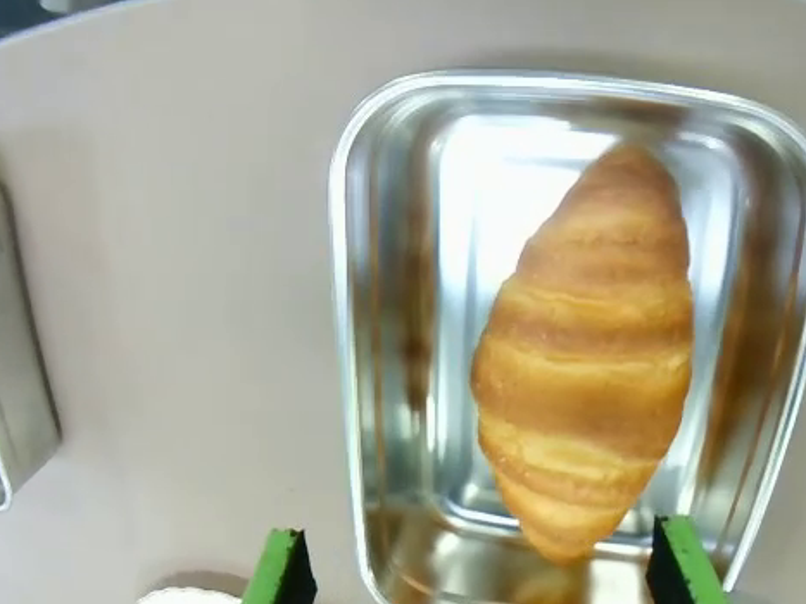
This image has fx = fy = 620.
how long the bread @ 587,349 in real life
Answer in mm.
114

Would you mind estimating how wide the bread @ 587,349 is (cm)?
6.2

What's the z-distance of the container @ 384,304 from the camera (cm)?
18.9

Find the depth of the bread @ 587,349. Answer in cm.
16.7

